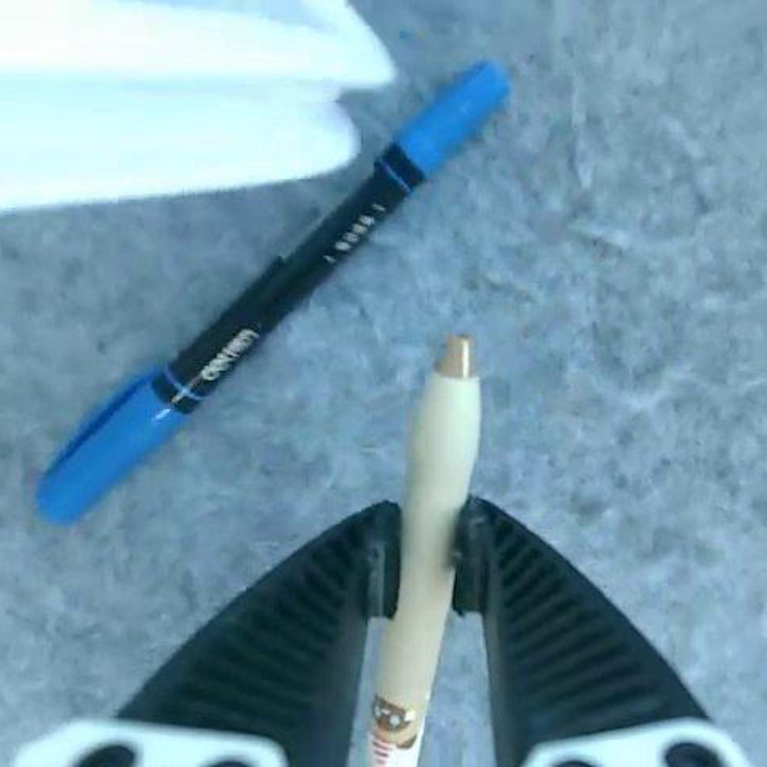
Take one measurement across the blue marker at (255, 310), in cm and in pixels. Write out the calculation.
Physical size ≈ 14.0 cm
Opposite edges: (40, 511), (504, 78)
Apparent size = √((504 - 40)² + (511 - 78)²) = 635 px
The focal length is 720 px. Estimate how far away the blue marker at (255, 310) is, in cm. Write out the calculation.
Depth = focal length · physical size / apparent size = 720 · 14.0 / 635 = 15.9 cm
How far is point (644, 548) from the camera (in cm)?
17.2
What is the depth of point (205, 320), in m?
0.16
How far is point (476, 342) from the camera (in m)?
0.16
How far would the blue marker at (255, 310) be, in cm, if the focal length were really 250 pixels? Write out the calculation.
Depth = focal length · physical size / apparent size = 250 · 14.0 / 635 = 5.5 cm
